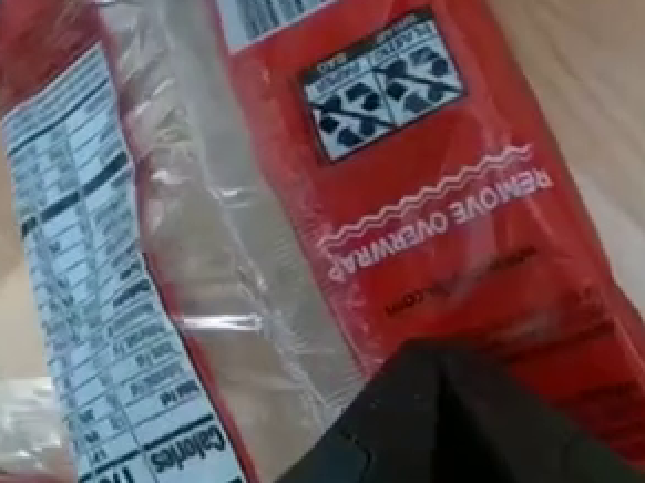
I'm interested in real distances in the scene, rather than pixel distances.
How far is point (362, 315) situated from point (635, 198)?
0.051 meters

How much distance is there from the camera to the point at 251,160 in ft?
0.394

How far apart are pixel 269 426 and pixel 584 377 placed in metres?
0.049

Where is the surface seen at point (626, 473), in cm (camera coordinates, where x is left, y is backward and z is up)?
(-2.8, -6.3, -2.1)

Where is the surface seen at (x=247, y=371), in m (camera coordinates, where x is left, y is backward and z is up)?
(0.012, -0.118, -0.021)

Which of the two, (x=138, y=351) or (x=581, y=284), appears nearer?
(x=581, y=284)

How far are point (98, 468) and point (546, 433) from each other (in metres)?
0.086

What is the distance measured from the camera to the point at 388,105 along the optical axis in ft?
0.358

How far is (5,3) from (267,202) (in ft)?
0.298

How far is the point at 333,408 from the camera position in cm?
11.1

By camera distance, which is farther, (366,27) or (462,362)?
(366,27)

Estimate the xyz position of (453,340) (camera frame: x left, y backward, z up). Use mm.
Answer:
(-19, -101, -14)

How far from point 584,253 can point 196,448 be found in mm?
68

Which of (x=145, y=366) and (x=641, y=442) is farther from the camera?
(x=145, y=366)

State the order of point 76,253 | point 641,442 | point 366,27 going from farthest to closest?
1. point 76,253
2. point 366,27
3. point 641,442

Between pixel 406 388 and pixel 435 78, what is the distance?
4.8cm

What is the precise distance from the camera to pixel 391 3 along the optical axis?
0.112 m

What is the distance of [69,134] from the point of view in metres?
0.146

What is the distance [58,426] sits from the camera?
0.161 m

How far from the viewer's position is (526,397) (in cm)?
8.0

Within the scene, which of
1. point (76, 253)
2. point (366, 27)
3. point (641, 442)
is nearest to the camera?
point (641, 442)

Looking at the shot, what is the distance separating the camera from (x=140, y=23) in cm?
13.7

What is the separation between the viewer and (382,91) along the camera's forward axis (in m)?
0.110
